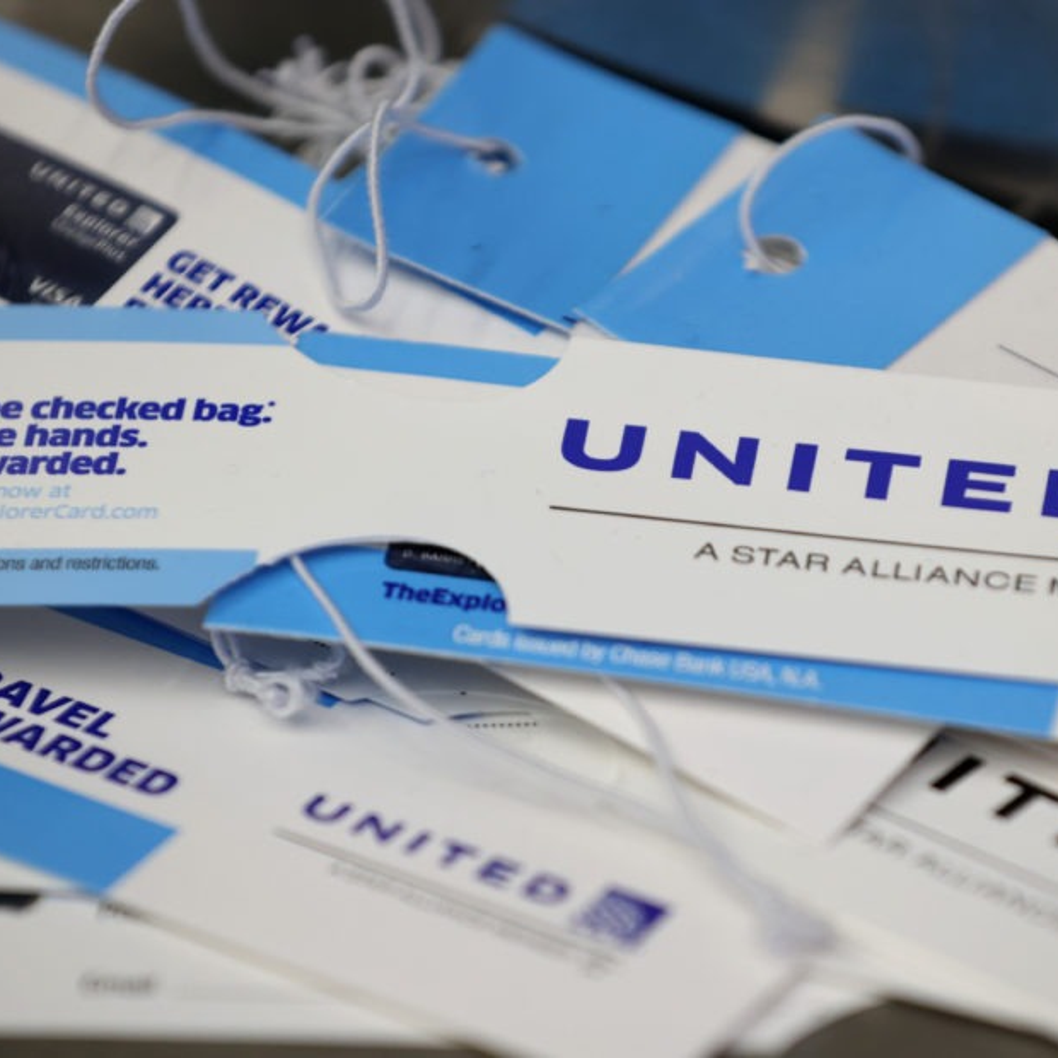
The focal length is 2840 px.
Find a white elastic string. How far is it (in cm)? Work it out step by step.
Position in the image: (680, 825)
Opposite edges: (290, 565), (831, 934)
Apparent span = √((831 - 290)² + (934 - 565)²) = 655 px
Actual span ≈ 6.5 cm
Distance = focal length · actual span / apparent span = 2840 · 6.5 / 655 = 28.2 cm
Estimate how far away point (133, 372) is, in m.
0.307
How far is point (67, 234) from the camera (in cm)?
33.4
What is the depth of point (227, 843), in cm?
29.0
